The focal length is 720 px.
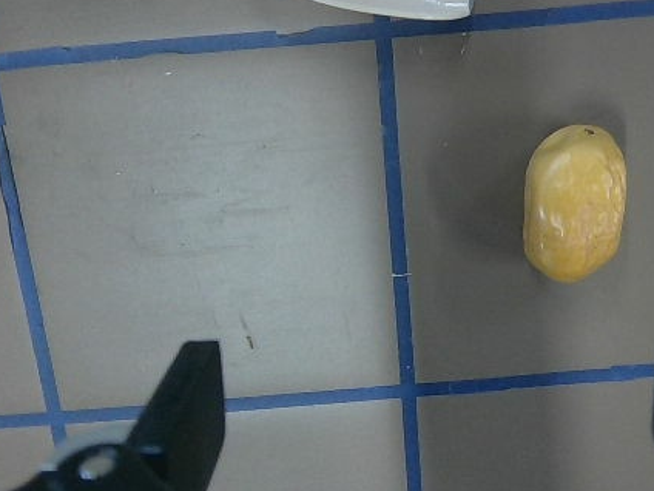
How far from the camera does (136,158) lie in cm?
44.9

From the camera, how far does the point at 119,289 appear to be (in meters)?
0.476

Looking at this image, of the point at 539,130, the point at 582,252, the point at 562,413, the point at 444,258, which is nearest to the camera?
the point at 582,252

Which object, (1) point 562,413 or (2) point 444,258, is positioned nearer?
(2) point 444,258

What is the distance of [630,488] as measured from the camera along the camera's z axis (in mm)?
502

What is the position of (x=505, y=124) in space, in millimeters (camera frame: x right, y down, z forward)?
(109, -74, 430)

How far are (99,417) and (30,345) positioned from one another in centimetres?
6.6

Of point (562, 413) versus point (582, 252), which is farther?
point (562, 413)

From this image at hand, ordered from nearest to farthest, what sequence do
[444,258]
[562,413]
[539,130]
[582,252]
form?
[582,252], [539,130], [444,258], [562,413]

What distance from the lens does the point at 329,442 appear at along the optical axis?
1.648 feet

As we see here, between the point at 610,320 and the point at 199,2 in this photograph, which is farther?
the point at 610,320

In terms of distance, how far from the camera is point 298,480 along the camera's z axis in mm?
513

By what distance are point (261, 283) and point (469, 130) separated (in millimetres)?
164

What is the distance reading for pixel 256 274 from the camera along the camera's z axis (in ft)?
1.535

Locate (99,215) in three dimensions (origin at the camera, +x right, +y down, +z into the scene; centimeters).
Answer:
(-14.1, -1.9, 46.2)

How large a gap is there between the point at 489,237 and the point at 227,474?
24.3 centimetres

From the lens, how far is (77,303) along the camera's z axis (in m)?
0.481

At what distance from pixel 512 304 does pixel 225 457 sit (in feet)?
0.724

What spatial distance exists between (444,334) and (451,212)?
8.3 centimetres

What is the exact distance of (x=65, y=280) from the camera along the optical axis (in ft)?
1.562

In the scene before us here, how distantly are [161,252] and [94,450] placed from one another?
370 millimetres

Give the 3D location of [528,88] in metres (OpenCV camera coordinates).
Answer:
(0.121, -0.094, 0.422)

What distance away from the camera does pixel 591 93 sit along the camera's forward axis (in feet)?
1.381
